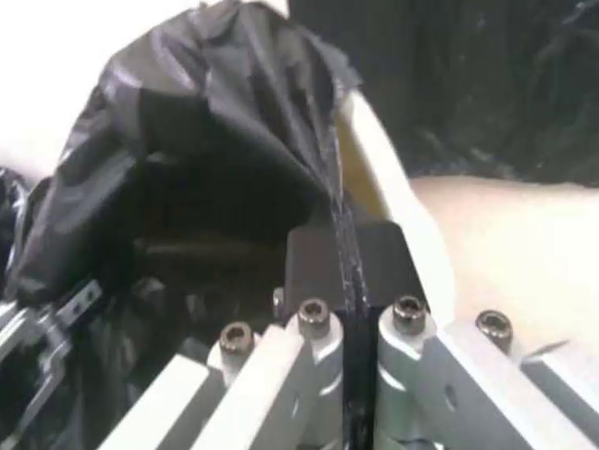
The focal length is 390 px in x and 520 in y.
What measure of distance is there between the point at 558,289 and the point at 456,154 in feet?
0.539

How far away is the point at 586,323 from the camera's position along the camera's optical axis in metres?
0.423

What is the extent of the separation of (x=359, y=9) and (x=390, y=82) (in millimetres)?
62

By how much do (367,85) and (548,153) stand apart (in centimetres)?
17.8

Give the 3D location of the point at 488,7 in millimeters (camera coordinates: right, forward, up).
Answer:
(158, 316, 137)

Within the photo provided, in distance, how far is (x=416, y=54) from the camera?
35.5 cm

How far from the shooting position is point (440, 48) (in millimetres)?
346

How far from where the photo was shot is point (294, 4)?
0.364m

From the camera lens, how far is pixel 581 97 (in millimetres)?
325

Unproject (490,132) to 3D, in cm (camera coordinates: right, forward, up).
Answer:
(18.7, 37.4, 6.8)

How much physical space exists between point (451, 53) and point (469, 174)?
0.104 meters

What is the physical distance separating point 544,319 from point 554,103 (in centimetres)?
20.6

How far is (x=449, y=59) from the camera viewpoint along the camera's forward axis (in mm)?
349

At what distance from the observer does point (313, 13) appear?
0.363 m

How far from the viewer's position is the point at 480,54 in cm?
33.8

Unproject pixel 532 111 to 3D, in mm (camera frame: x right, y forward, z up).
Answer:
(213, 346, 78)

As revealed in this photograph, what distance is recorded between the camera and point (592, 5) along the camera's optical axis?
0.954 feet

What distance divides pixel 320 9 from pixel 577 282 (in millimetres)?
344
